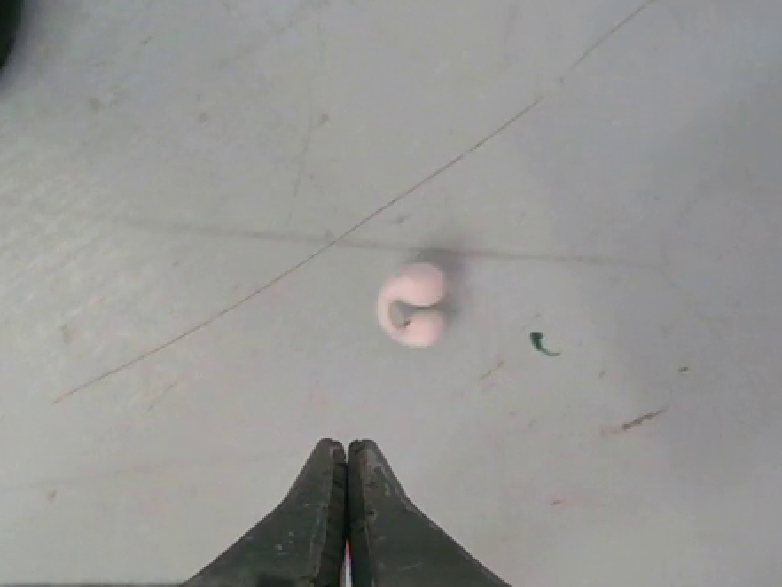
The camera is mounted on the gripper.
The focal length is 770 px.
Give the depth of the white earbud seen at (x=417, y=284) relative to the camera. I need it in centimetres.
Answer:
25.2 centimetres
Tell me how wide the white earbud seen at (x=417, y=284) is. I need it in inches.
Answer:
0.8 inches
